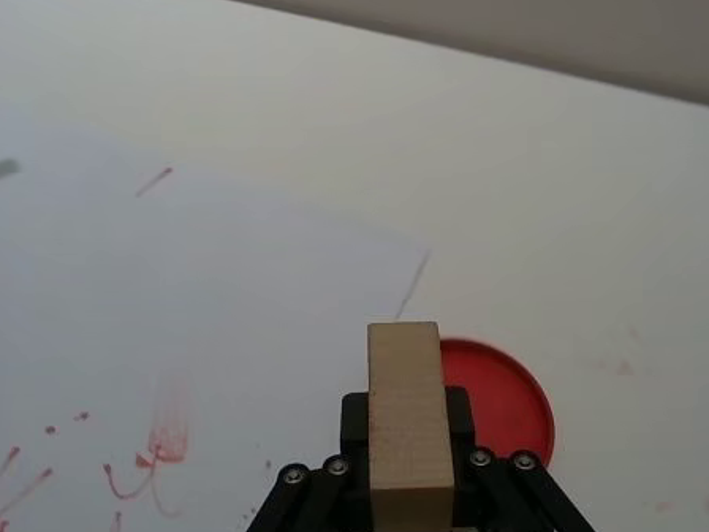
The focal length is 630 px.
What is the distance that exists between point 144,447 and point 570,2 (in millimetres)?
295

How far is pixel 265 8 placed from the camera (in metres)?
0.393

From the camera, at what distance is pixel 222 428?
0.709 feet

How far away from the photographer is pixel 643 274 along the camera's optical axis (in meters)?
0.264

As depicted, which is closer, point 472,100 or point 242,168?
point 242,168

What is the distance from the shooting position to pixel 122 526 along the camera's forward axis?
0.640 ft

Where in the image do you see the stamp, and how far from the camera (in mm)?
[407, 420], 148 mm

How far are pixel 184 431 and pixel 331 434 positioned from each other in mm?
50

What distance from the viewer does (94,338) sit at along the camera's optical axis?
24.0 cm

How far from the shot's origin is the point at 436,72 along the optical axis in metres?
0.350

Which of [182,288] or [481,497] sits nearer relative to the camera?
[481,497]

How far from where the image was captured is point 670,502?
19.7 centimetres

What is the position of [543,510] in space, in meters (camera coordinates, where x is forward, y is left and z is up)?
(0.131, -0.040, -0.052)

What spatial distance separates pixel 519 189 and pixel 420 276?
0.074 m

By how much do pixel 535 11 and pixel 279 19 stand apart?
156mm

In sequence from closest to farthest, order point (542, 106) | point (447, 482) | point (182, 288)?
point (447, 482), point (182, 288), point (542, 106)

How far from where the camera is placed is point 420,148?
316 millimetres

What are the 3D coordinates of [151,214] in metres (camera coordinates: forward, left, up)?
(0.283, 0.091, 0.023)
